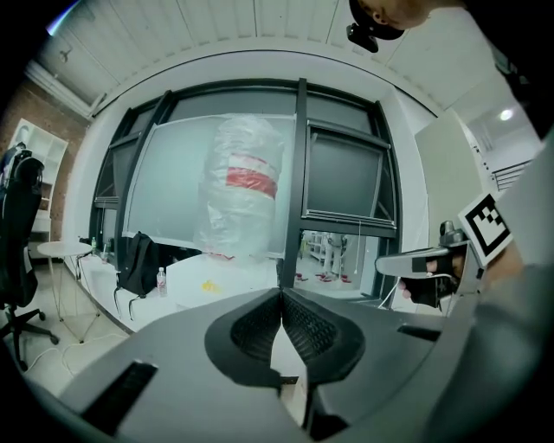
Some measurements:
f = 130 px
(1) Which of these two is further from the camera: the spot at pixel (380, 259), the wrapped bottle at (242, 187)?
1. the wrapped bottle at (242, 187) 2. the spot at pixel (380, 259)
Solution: 1
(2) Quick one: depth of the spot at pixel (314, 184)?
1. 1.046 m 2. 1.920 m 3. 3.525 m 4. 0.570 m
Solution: 1
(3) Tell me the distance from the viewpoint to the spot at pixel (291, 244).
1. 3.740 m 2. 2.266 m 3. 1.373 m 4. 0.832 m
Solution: 4
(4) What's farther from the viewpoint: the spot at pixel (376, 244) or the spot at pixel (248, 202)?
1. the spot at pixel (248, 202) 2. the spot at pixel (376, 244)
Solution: 2
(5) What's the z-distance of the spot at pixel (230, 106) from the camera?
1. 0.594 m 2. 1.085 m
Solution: 2
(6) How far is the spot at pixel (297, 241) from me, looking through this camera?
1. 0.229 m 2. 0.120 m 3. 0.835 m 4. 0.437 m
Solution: 3
